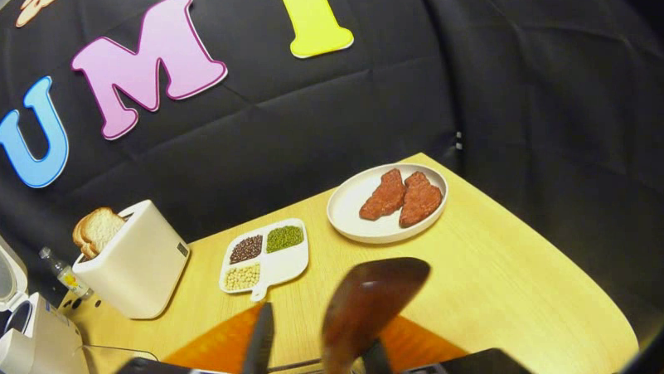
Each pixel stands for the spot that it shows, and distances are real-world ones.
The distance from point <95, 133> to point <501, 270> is 0.83 metres.
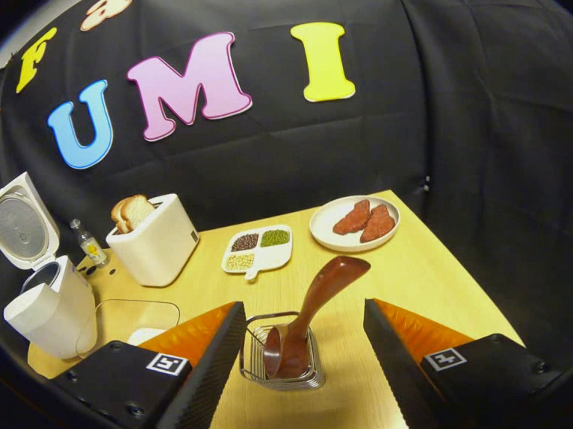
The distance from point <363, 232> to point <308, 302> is 0.31 metres.
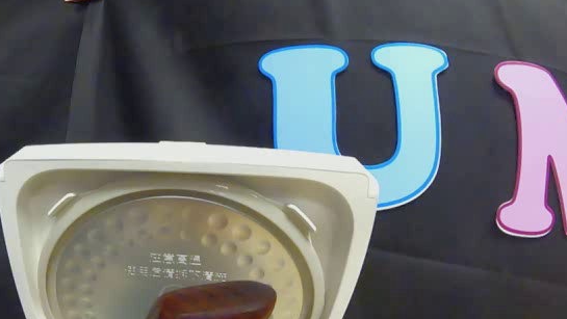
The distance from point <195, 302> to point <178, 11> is 0.70 metres.
